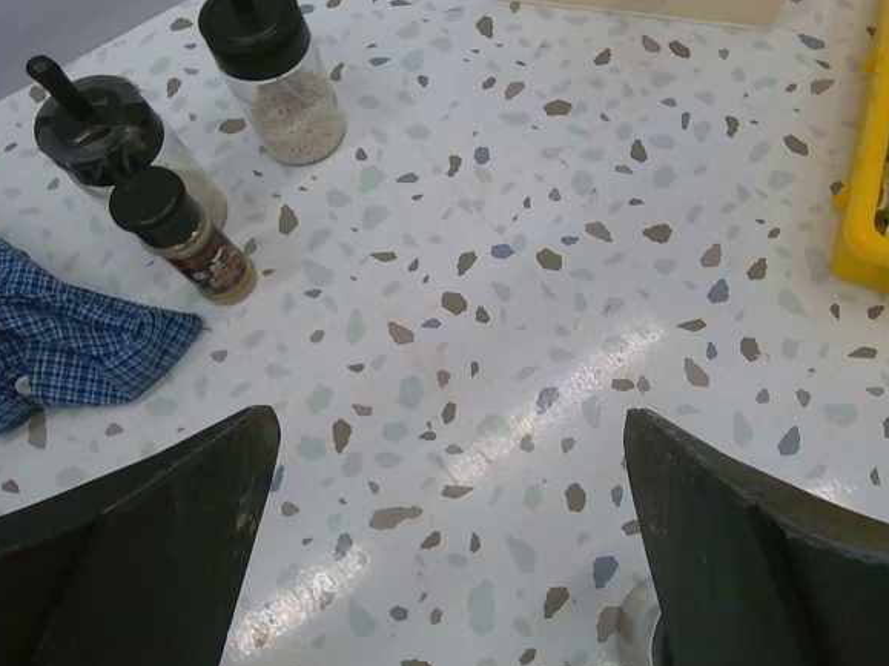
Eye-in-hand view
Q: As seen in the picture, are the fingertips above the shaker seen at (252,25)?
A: no
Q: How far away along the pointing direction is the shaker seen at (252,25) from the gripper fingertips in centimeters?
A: 28.6 centimeters
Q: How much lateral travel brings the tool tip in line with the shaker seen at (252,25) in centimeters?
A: left: 12.6 centimeters
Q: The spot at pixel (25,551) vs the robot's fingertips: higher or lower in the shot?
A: lower
